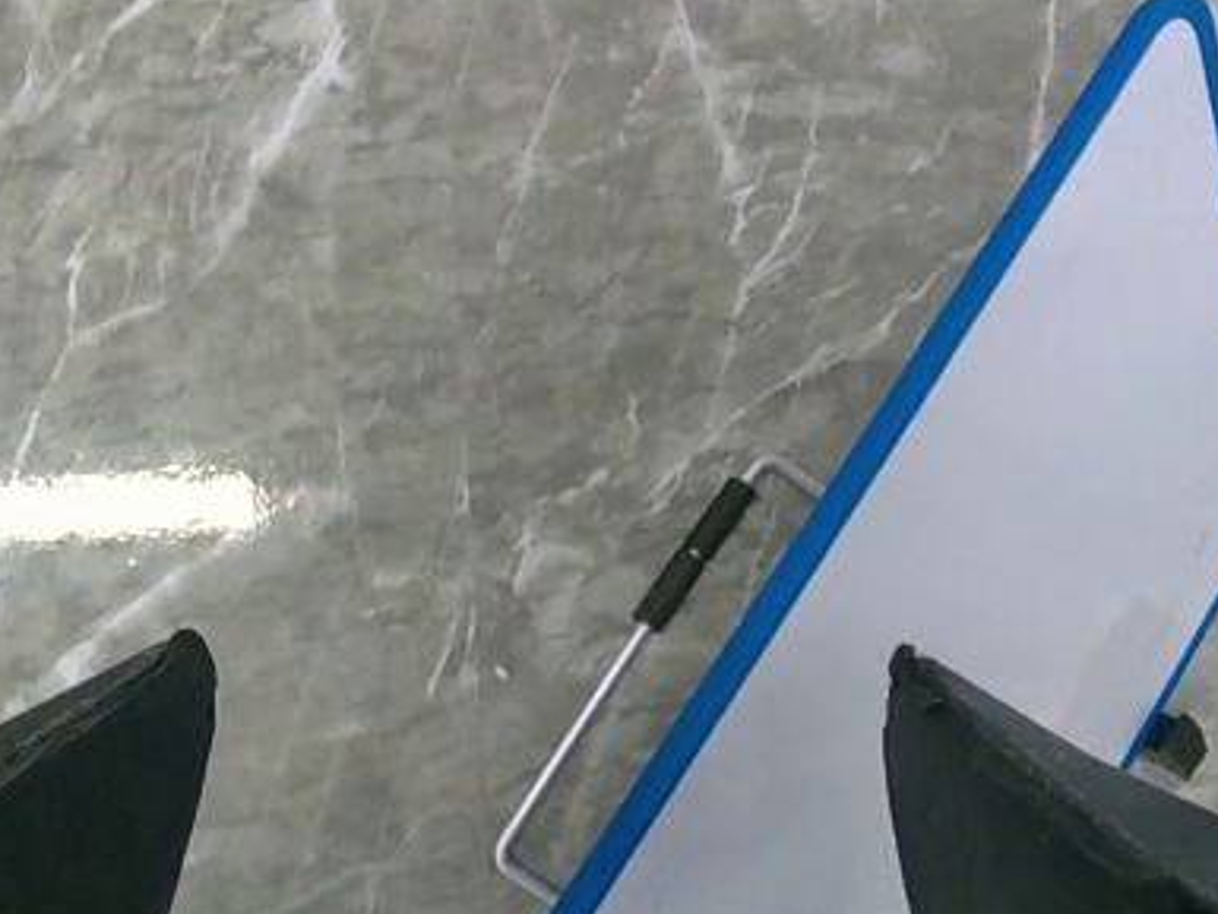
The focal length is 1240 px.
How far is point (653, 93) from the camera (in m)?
0.394
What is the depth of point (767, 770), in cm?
24.4
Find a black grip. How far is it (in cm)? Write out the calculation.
Location: (719, 517)
Edges: (646, 623), (744, 484)
Size in the image = √((744 − 646)² + (623 − 484)²) = 170 px
True size ≈ 5.3 cm
Depth = focal length × true size ÷ size in the image = 1240 × 5.3 ÷ 170 = 38.7 cm
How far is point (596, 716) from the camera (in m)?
0.376
